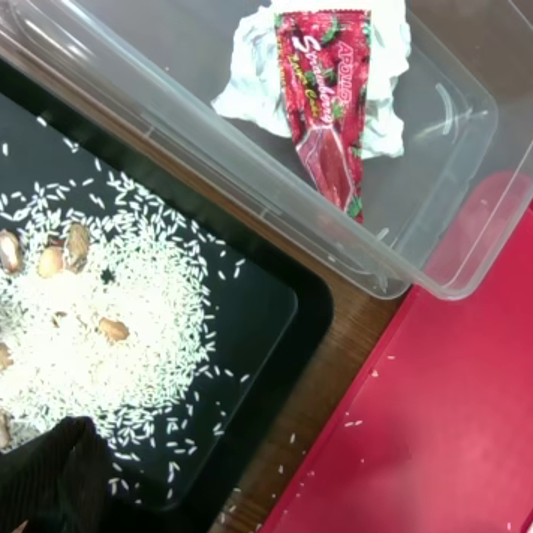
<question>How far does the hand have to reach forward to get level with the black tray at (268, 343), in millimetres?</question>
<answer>200 millimetres forward.</answer>
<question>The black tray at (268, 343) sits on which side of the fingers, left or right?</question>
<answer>Left, I think.</answer>
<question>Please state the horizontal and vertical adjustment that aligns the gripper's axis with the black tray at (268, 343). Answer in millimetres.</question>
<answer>Go 48 millimetres left and 115 millimetres down.</answer>
